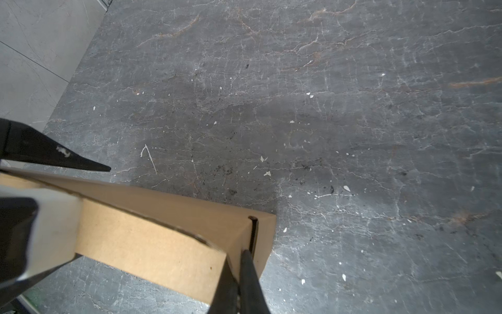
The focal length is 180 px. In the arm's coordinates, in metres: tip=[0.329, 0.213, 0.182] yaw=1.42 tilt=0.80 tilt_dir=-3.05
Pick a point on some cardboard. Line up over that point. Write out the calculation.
Cardboard: at (164, 237)
Going straight down, the gripper lands at: (255, 246)
Offset right in the image: about -0.033 m
Offset up in the image: about 0.011 m
Image right, in the arm's axes = (cos(yaw), sin(yaw)) = (cos(1.42), sin(1.42)) = (0.150, 0.989)
Image up, in the arm's axes = (-sin(yaw), cos(yaw)) = (-0.989, 0.150)
Move = offset right * image right + offset up * image up = -0.033 * (0.150, 0.989) + 0.011 * (-0.989, 0.150) = (-0.016, -0.031) m
New position = tip + move = (0.329, 0.213) + (-0.016, -0.031) = (0.313, 0.182) m
Length of the move = sqrt((-0.016)^2 + (-0.031)^2) = 0.035 m
Already lined up (within 0.02 m)? 0.035 >= 0.02, so no
